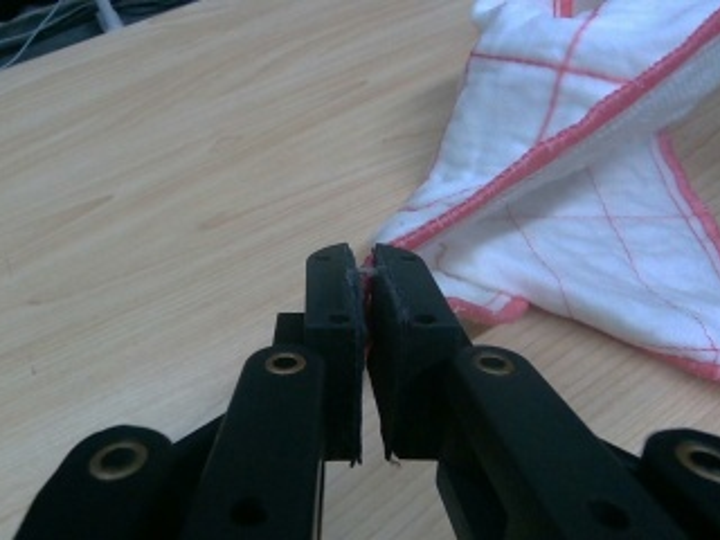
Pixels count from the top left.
1. Which one is more distant from the lens: the spot at pixel (676, 372) or the spot at pixel (84, 228)?
The spot at pixel (84, 228).
2. how far away is the spot at pixel (275, 415) from the camera in this shot
6.1 centimeters.
3. What's the depth of the spot at pixel (635, 262) in this frame?
22.5 centimeters.
4. Given the spot at pixel (694, 336) and the spot at pixel (606, 219), return the one farther from the camera.
The spot at pixel (606, 219).
5. Tell me the distance from the viewpoint to the spot at pixel (520, 511).
5.4 centimeters.
